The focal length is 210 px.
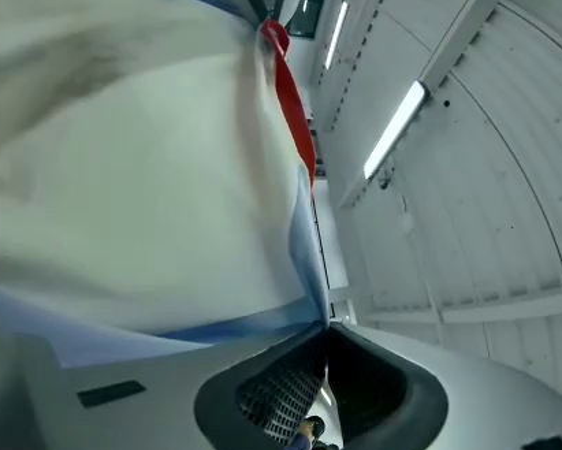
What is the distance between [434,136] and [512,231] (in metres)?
1.109

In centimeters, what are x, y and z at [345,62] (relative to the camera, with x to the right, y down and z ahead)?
(101.4, -296.7, 301.7)

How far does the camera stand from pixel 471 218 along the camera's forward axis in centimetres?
117.7

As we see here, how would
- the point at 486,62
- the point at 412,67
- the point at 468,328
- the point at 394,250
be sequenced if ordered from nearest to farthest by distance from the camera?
the point at 486,62, the point at 468,328, the point at 412,67, the point at 394,250

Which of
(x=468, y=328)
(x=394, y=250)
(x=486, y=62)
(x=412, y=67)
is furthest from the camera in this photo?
(x=394, y=250)

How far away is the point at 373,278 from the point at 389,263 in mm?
501

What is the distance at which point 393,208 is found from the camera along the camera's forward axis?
2.239 m

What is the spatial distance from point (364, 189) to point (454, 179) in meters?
1.631

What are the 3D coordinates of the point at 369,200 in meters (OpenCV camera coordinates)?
(1.282, -0.365, 2.792)

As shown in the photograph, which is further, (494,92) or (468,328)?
(468,328)

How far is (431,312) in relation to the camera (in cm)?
144.5

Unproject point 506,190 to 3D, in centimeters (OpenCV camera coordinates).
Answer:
(148.5, -23.6, 85.6)

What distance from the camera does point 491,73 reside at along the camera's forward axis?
76.9 centimetres

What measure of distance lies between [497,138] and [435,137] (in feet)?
2.057

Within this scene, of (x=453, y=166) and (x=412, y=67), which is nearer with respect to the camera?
(x=453, y=166)

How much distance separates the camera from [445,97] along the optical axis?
125.4cm

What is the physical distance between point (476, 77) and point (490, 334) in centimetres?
204.3

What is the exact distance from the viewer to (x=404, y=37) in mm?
1568

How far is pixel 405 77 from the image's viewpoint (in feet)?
5.580

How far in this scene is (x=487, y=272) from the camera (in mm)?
1034

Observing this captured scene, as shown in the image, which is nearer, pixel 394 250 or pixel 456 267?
pixel 456 267

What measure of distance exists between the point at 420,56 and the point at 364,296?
3266 mm

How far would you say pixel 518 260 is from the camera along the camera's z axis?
780 millimetres
